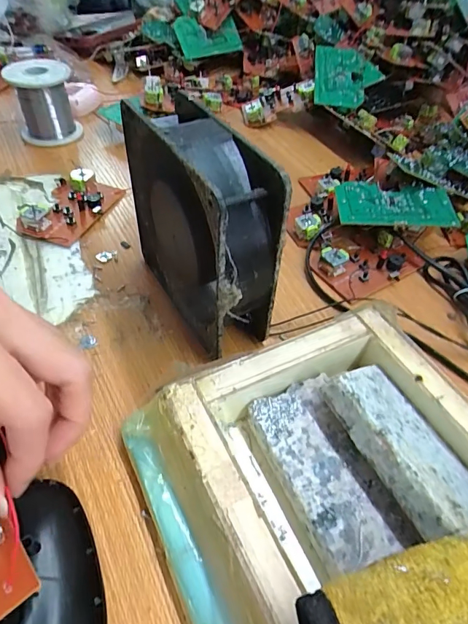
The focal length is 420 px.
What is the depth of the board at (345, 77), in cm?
47.4
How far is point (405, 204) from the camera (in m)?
0.34
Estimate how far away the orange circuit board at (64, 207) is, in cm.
35.3
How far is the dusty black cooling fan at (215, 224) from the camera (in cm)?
25.6
